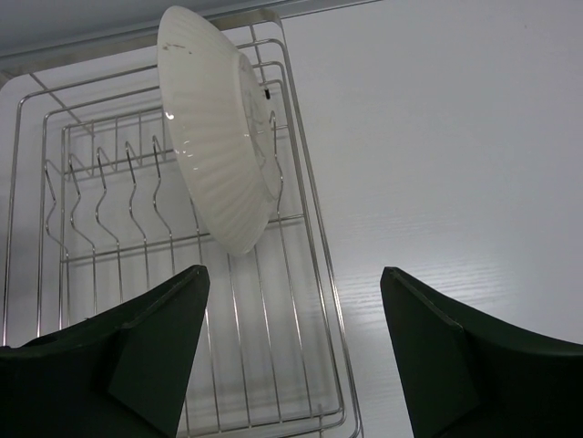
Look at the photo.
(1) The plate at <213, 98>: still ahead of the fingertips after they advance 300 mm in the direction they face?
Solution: No
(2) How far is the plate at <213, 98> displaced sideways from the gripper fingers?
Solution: Left by 52 mm
